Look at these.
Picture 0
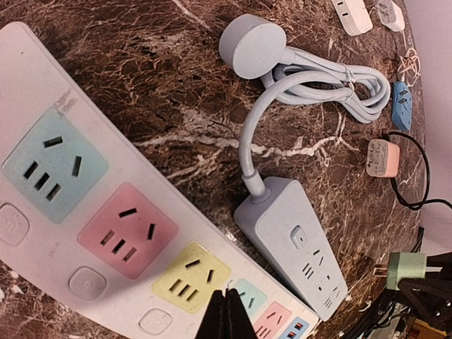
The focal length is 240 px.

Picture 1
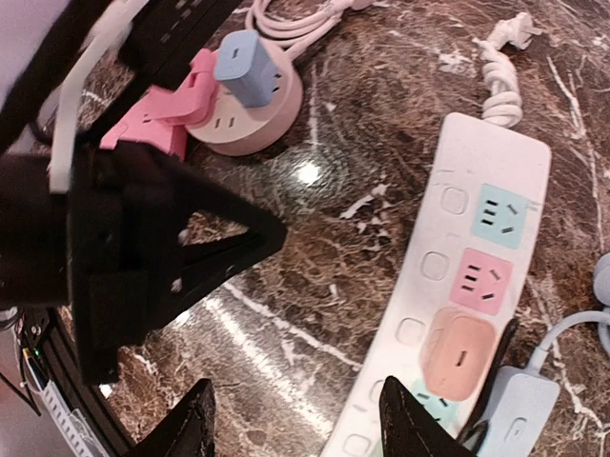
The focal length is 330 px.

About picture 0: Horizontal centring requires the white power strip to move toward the right.
